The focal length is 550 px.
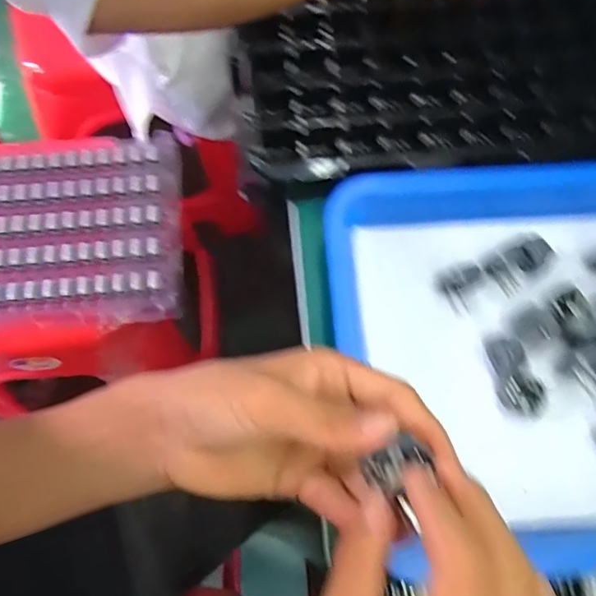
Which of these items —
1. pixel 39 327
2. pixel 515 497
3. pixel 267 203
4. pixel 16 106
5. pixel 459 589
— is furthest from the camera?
pixel 16 106

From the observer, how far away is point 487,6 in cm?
47.5

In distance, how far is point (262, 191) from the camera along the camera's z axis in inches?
40.62

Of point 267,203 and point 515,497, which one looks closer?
point 515,497

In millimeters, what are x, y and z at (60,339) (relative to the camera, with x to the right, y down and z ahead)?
(-276, 48, 622)

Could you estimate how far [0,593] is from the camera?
1.187 ft

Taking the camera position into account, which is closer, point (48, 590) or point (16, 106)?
point (48, 590)

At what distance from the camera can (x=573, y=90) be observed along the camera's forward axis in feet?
1.528

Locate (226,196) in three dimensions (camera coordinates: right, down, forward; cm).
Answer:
(-14.0, -19.7, 105.2)

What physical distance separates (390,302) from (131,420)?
0.221m

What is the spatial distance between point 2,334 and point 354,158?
45.6 cm

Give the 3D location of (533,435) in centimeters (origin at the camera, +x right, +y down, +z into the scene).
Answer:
(15.6, 9.1, 37.4)

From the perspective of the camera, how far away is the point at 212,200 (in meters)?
1.055

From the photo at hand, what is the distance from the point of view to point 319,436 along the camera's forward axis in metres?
0.223

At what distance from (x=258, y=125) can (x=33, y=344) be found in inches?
15.61

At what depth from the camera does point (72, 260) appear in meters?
0.622

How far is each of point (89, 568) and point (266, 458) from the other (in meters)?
0.240

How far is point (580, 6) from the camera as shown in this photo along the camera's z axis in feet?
1.576

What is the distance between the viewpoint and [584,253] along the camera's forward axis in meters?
0.409

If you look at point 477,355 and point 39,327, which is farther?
point 39,327

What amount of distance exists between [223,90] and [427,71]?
0.297 metres

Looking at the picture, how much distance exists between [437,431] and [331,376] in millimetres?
52

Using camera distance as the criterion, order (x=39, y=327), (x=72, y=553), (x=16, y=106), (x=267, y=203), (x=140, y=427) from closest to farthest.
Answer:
(x=140, y=427) < (x=72, y=553) < (x=39, y=327) < (x=267, y=203) < (x=16, y=106)
